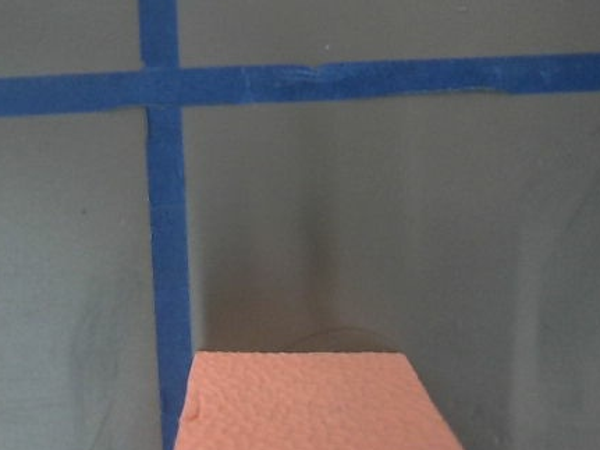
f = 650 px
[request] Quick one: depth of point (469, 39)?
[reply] About 6.9 inches.
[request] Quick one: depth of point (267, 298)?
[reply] About 7.1 inches.
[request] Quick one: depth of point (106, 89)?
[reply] About 6.7 inches.
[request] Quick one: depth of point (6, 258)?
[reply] About 6.8 inches.
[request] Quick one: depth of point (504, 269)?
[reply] About 7.2 inches.
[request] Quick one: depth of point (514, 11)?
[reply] About 6.9 inches.
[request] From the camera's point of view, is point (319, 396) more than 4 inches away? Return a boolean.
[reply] True
